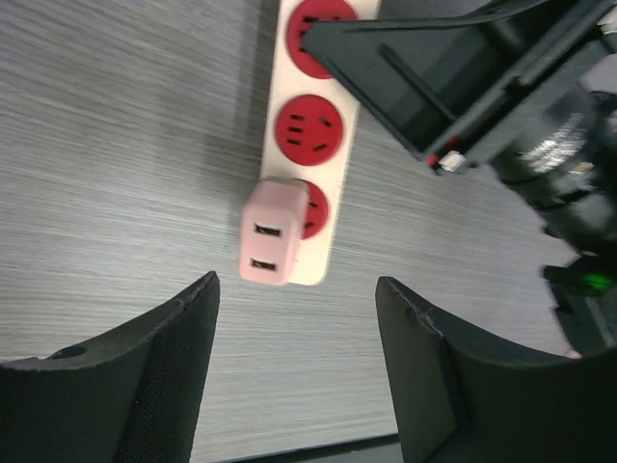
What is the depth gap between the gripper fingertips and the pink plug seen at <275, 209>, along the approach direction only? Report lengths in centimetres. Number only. 3.3
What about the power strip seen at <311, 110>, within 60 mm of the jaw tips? no
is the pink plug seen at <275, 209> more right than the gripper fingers no
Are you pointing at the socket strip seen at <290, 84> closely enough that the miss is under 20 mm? no
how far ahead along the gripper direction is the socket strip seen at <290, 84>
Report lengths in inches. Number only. 3.6
